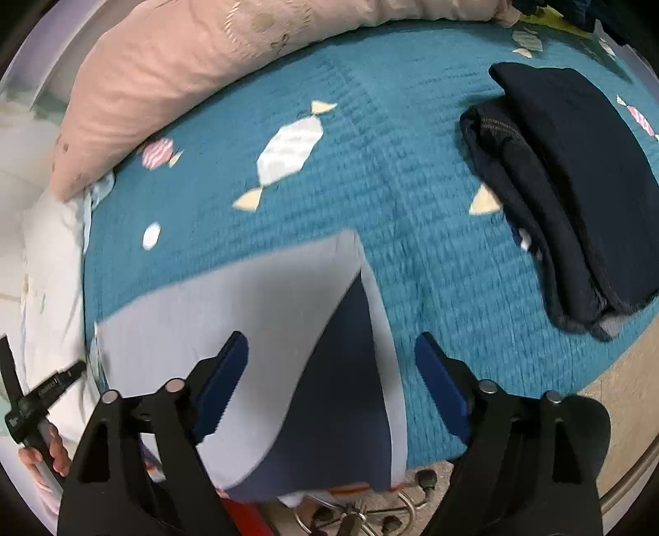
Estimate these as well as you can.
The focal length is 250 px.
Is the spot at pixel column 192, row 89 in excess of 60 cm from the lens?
No.
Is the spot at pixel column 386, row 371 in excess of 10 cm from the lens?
Yes.
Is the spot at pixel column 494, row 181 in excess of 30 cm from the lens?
No.
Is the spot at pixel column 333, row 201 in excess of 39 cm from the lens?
No.
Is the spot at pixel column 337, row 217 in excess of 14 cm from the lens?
Yes.
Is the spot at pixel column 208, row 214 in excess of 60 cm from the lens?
No.
